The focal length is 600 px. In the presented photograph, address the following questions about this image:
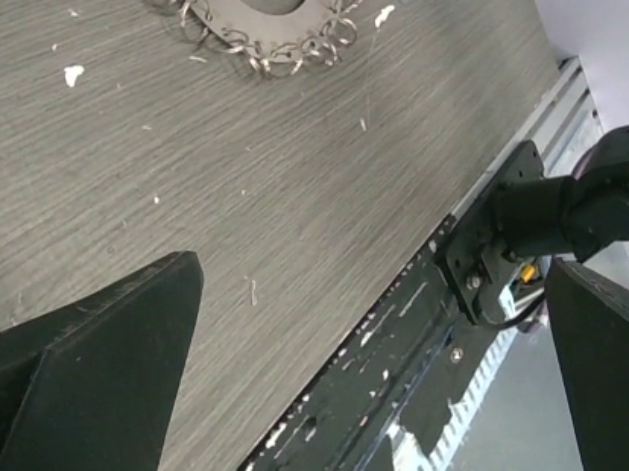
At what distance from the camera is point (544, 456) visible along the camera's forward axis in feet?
1.654

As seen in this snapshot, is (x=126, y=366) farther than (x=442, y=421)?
No

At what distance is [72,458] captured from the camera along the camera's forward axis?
3.71 inches

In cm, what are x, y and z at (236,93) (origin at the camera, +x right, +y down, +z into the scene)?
(-4.1, -7.5, 31.8)

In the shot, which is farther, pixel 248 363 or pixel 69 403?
pixel 248 363

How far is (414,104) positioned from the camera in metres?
0.431

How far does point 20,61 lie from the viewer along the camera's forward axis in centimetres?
24.5

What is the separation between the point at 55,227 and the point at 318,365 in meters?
0.157

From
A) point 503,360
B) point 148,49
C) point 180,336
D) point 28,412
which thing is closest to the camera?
point 28,412

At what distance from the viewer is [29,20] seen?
9.77 inches

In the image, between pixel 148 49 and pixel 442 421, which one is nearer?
pixel 148 49

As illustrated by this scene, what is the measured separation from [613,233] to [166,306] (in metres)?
0.352

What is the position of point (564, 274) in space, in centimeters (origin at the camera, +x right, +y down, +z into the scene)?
(5.7, 0.9, 13.1)

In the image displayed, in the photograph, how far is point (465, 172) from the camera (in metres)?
0.471

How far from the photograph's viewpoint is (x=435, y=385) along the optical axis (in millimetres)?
408

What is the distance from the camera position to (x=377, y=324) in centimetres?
37.6

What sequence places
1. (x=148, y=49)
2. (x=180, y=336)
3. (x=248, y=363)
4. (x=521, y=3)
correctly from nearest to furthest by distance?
(x=180, y=336), (x=148, y=49), (x=248, y=363), (x=521, y=3)

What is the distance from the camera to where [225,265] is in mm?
303

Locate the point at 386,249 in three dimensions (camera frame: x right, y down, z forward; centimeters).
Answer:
(4.8, 0.9, 39.0)

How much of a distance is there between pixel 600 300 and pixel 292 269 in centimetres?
23.3

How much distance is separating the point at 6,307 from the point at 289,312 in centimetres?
13.8

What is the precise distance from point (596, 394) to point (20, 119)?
0.227m

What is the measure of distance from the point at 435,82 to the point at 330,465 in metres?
0.285
